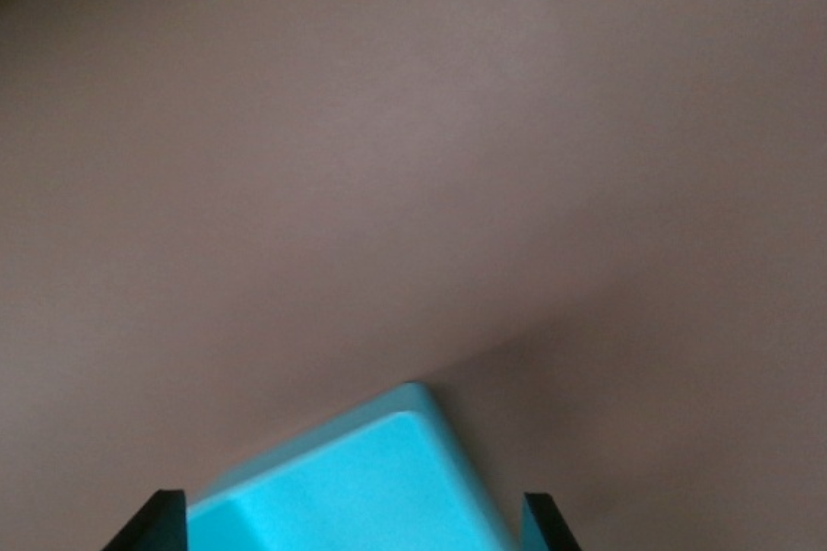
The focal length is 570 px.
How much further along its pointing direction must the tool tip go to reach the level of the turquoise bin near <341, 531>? Something like 36.1 centimetres.
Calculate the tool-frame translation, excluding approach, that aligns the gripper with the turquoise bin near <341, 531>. It's 4.0 centimetres to the left and 20.2 centimetres down in the gripper's frame.
